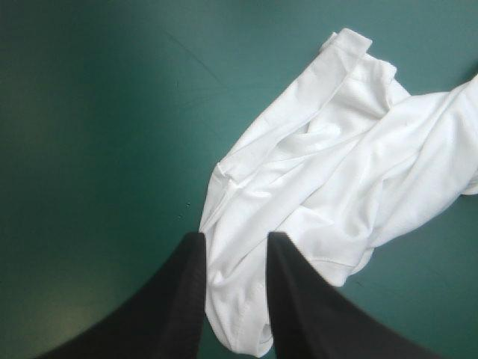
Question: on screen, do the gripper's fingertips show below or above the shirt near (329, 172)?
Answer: below

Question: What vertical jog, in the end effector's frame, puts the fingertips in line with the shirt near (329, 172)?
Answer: down 2.6 inches

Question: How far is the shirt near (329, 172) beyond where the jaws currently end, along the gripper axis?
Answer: 9.0 inches

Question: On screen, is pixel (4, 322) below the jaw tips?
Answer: yes

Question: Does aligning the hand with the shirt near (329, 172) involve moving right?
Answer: yes

